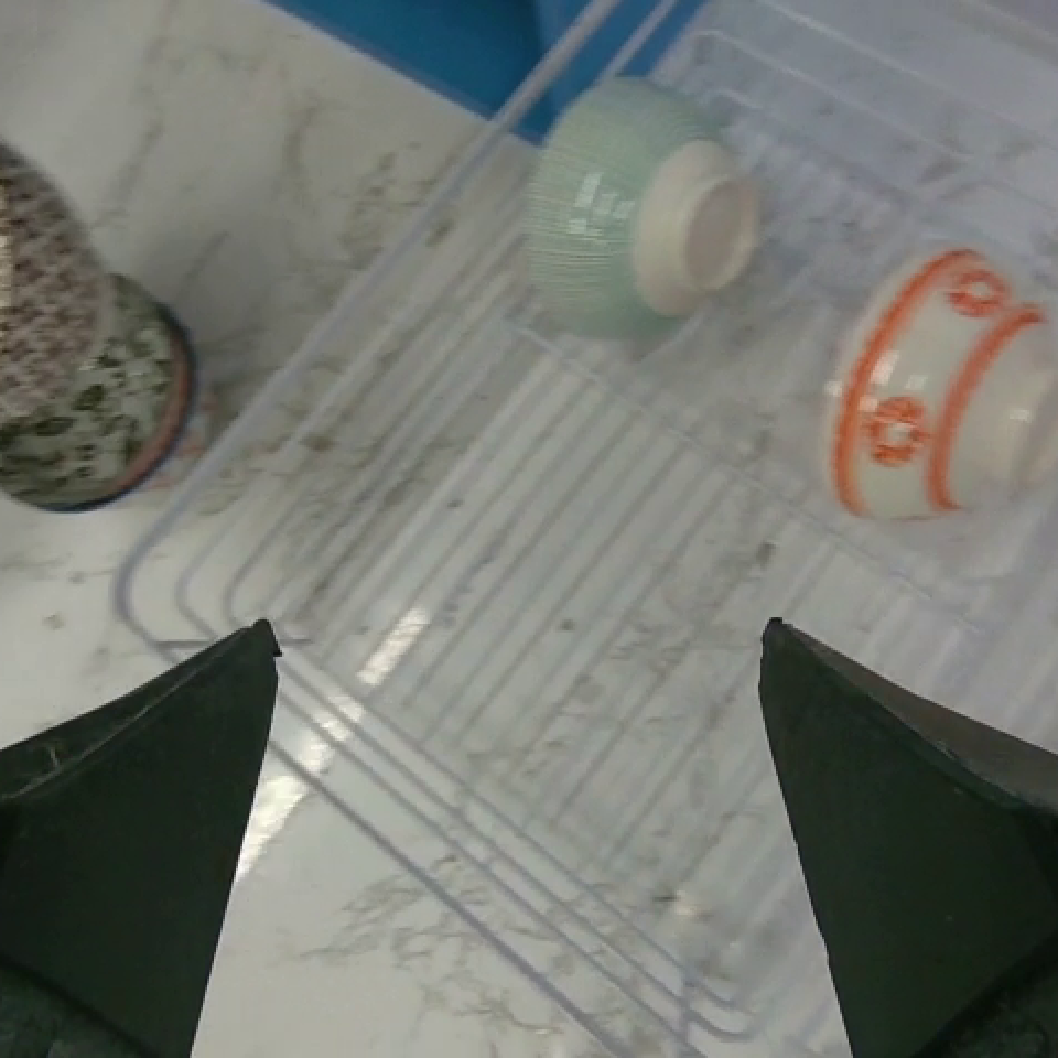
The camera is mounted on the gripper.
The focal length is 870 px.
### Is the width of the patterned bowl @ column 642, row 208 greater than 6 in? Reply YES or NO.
NO

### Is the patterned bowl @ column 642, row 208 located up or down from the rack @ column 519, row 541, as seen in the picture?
up

